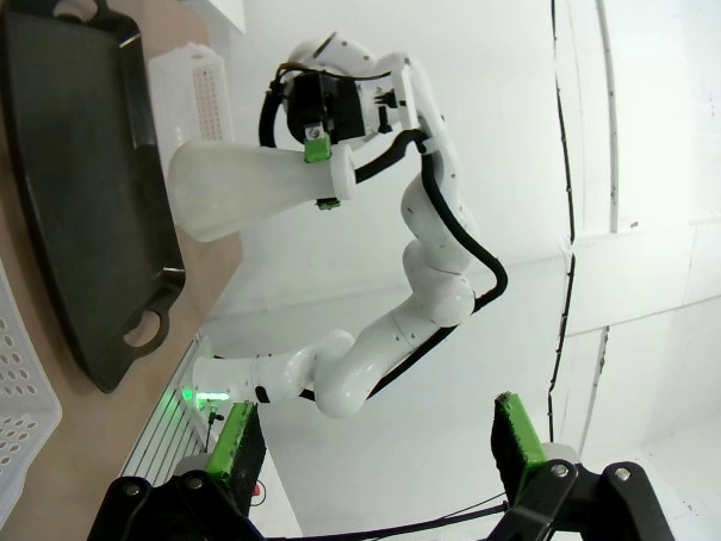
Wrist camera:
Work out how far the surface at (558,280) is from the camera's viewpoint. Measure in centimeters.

190.3 centimeters

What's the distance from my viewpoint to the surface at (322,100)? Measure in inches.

16.7 inches

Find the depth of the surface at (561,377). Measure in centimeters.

215.5 centimeters

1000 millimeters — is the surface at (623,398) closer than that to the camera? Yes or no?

no

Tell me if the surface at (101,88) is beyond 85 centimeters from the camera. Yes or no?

no

